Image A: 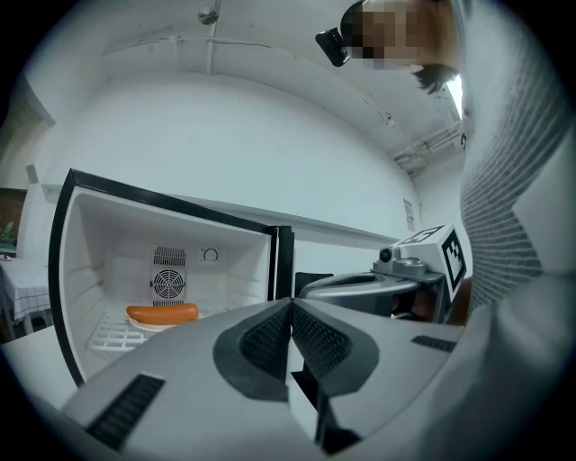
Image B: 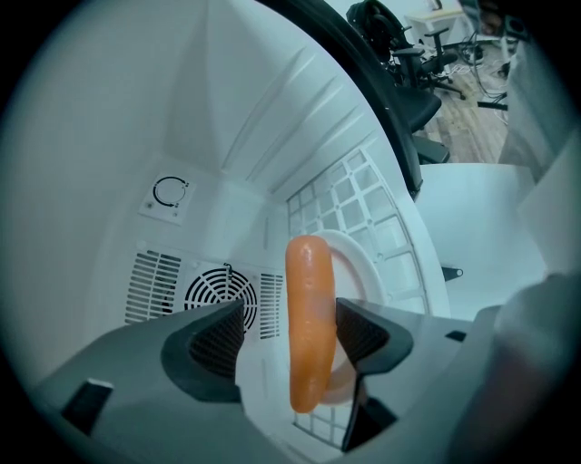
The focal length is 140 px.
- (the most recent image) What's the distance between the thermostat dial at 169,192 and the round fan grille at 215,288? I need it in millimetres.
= 129
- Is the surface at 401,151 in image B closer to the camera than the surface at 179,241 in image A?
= Yes.
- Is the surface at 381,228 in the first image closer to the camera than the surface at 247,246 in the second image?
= No.
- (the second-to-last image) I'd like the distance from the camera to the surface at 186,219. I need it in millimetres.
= 188
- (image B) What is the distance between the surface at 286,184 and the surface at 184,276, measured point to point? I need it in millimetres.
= 185
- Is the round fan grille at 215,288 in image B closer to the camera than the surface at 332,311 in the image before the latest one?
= No.
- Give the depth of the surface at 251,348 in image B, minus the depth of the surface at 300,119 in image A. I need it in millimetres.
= -1068
